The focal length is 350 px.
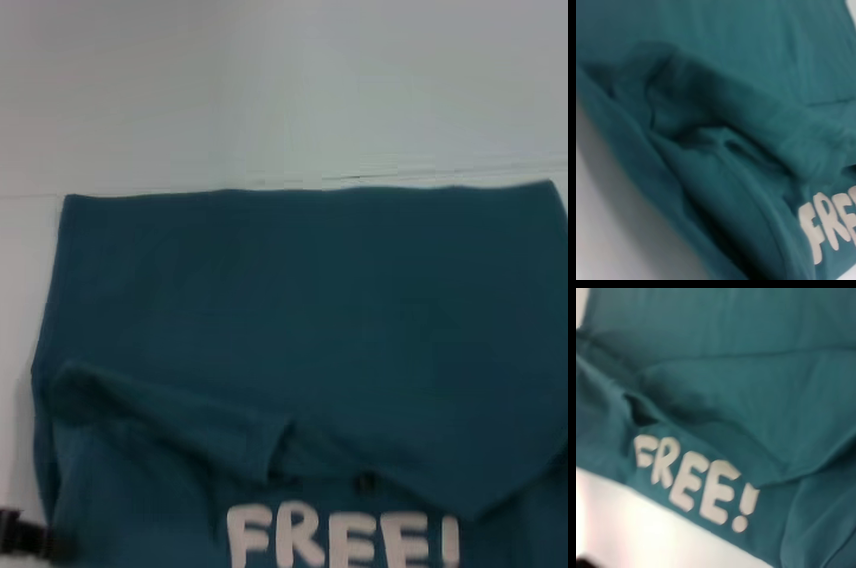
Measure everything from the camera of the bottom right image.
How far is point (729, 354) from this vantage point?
0.328 meters

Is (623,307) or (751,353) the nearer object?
(751,353)

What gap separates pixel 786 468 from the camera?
0.902 ft

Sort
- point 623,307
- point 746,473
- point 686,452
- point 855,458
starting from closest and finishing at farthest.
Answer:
point 855,458
point 746,473
point 686,452
point 623,307

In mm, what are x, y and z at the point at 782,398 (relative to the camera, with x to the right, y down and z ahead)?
(54, -24, 286)

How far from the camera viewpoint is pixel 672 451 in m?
0.366

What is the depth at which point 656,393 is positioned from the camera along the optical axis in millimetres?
389

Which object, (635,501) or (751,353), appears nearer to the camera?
(751,353)

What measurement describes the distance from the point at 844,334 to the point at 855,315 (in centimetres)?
1.4

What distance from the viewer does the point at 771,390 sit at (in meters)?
0.293

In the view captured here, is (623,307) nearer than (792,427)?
No

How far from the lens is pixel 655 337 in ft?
1.331

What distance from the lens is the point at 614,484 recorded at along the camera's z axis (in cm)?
43.7

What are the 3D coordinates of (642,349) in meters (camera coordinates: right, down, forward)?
(-0.085, -0.092, 0.419)

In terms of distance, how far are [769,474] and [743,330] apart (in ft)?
0.435

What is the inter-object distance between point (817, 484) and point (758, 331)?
0.459 ft

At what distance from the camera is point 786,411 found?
11.14 inches

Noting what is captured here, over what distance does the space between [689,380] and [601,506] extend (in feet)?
0.691

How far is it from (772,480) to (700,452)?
8.6 cm

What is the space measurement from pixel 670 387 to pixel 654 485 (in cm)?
10.4

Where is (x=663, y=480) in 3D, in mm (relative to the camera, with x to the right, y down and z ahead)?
(-55, 55, 371)

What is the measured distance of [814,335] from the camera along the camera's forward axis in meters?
0.271

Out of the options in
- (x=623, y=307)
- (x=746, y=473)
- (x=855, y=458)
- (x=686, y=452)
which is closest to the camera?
(x=855, y=458)
